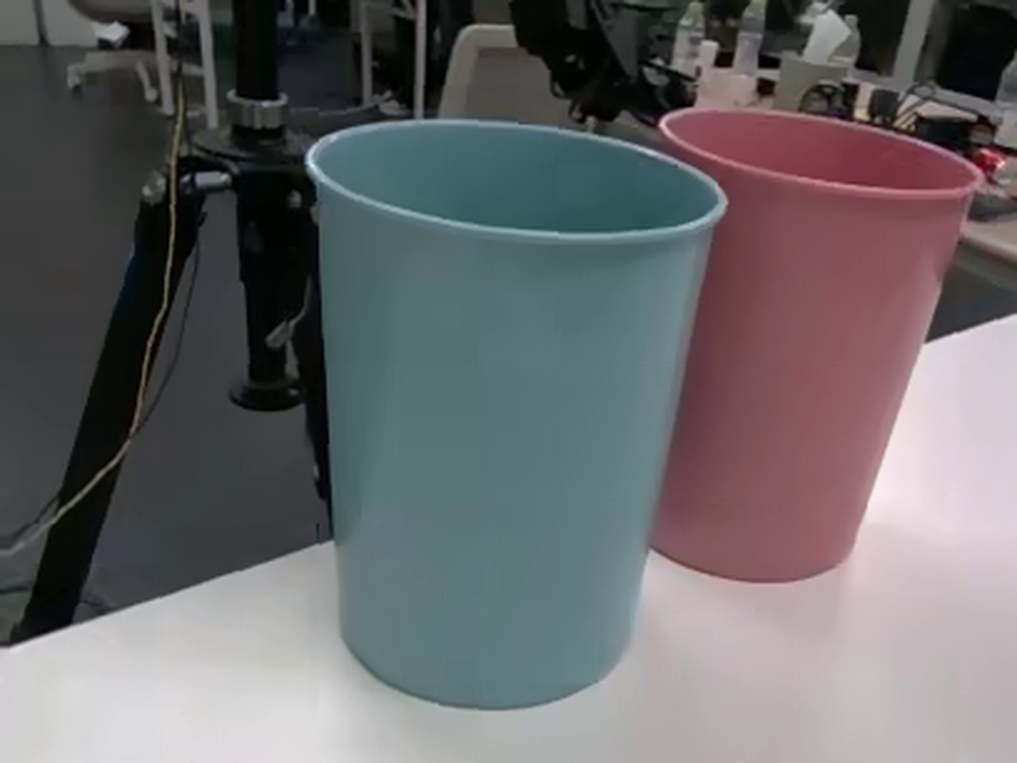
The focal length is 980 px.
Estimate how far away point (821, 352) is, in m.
0.471
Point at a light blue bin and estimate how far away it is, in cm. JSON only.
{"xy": [497, 400], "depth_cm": 35.5}
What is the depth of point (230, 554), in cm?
196.3
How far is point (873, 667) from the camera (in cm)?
50.4
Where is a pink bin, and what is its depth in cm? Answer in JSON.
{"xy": [811, 350], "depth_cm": 47.0}
